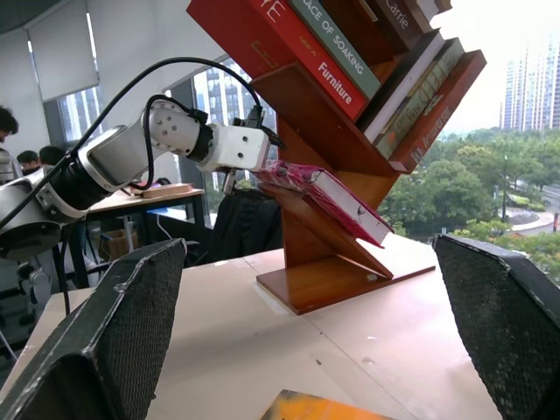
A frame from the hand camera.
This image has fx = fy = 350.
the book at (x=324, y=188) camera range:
0.39 meters
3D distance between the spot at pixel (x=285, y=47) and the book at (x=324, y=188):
0.16 meters
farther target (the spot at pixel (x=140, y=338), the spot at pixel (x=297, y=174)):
the spot at pixel (x=297, y=174)
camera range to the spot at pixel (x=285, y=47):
0.36 meters
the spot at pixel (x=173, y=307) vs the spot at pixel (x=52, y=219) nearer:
the spot at pixel (x=173, y=307)
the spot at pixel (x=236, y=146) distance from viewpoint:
0.39 meters
